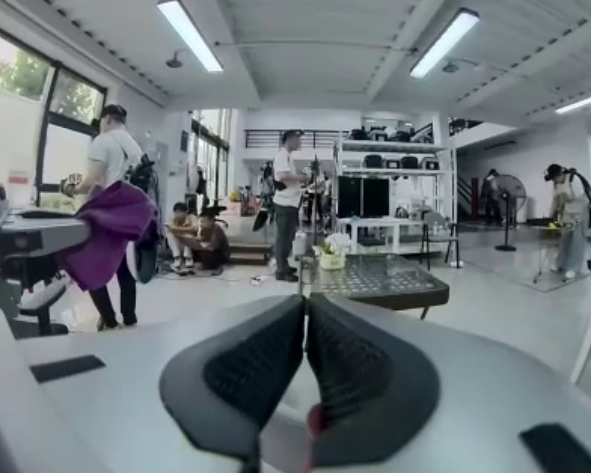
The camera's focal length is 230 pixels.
Prompt: Please verify whether the lens is less than 10 ft from the point at 225,297.
Response: yes

Prompt: Judging by depth only, is the point at 217,294 nearer to the viewer than the point at 490,164?
Response: yes

Prompt: What's the range from the camera to the point at 216,57? In feet, please. Digits only.
Response: 6.3

